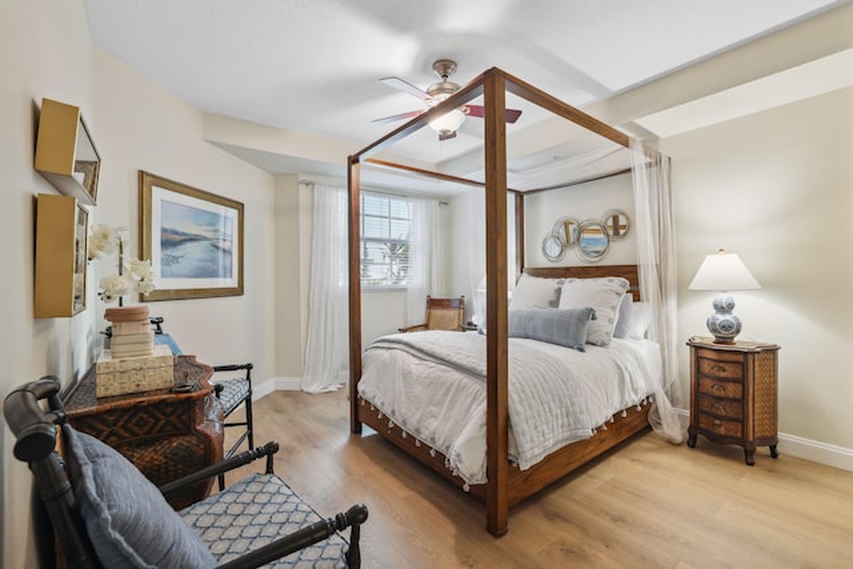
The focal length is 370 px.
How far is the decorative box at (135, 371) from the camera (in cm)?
138.1
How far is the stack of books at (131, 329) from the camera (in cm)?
145.9
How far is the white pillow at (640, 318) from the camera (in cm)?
314.5
